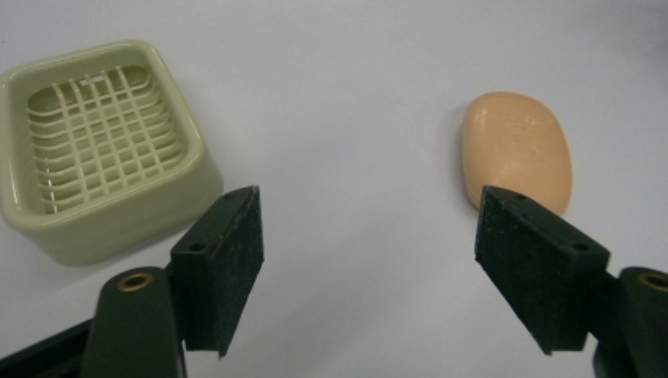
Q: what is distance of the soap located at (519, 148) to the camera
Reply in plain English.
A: Approximately 179 millimetres.
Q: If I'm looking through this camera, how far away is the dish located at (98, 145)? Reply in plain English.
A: Roughly 179 millimetres from the viewpoint.
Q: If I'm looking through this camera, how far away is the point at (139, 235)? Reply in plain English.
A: Somewhere near 161 millimetres.
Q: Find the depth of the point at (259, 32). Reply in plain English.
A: Approximately 273 millimetres.
